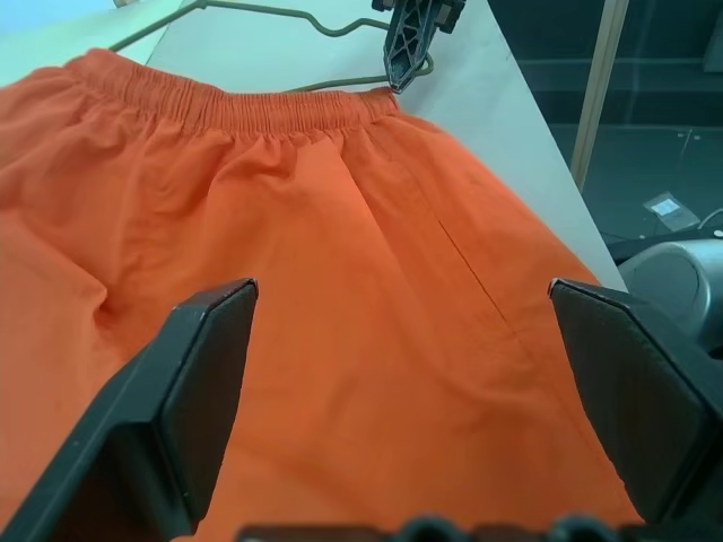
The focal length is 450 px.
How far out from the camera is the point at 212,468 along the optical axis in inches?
2.96

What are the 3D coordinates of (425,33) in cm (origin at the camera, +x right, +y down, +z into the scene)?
(4.8, -17.5, 32.1)

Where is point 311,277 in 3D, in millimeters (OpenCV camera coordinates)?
(-24, 2, 222)

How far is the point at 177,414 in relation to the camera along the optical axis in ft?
0.207

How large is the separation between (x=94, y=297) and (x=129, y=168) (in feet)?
0.299

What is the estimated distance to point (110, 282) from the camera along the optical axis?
0.218 meters

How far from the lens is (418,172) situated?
0.853 ft

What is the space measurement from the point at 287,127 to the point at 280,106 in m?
0.015

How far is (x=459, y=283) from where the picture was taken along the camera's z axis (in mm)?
211

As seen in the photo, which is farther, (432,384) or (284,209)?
(284,209)

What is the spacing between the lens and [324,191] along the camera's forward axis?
9.81 inches

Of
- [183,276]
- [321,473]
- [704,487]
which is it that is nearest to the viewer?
[704,487]

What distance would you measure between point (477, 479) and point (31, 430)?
184 millimetres

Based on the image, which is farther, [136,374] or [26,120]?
[26,120]

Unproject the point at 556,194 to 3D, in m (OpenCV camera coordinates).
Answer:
(0.110, -0.044, 0.247)

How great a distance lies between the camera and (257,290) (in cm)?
10.4

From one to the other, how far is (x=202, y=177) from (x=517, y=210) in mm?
182

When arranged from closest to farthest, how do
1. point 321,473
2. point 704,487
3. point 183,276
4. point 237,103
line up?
point 704,487 → point 321,473 → point 183,276 → point 237,103

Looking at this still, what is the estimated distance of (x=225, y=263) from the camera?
223 mm

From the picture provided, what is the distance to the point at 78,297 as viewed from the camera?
8.28 inches

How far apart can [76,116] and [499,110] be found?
0.911ft

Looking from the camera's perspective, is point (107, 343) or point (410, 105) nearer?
point (107, 343)

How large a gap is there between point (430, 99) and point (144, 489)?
0.323 metres
